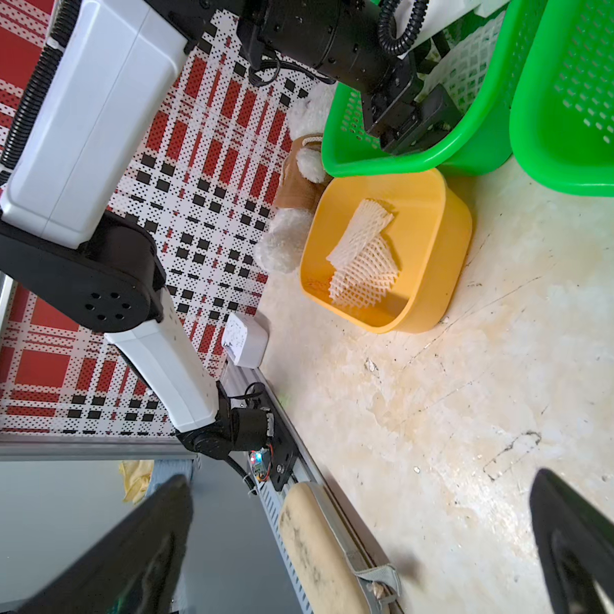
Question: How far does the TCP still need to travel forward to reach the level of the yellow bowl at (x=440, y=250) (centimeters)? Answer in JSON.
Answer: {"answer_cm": 23.8}

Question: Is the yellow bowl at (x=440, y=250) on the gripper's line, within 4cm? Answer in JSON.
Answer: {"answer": false}

